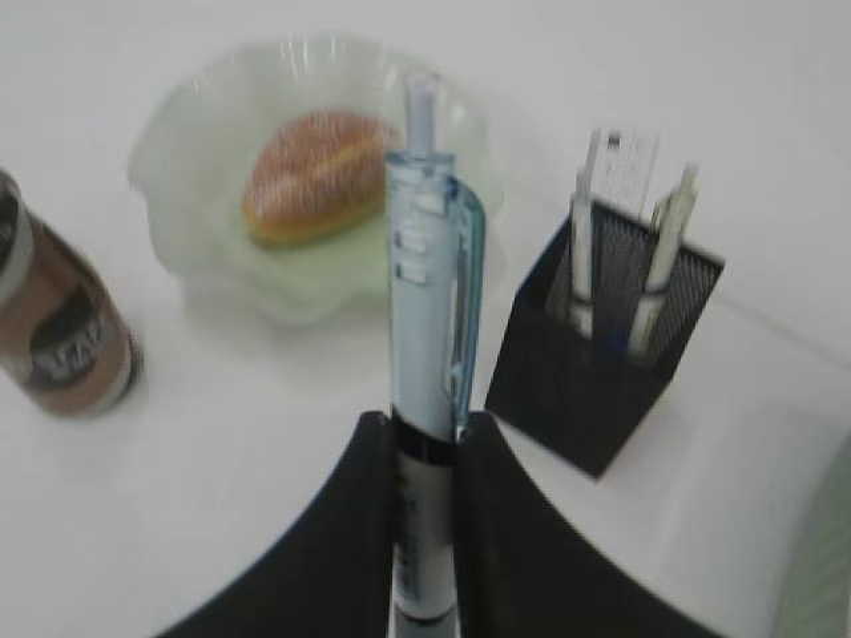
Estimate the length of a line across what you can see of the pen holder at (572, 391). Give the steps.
Physical size ~ 12.7 cm
Edges: (543, 444), (645, 226)
Apparent size = sqrt((645 - 543)**2 + (444 - 226)**2) = 241 px
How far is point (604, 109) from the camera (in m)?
0.512
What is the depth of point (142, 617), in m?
0.300
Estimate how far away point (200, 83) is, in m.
0.424
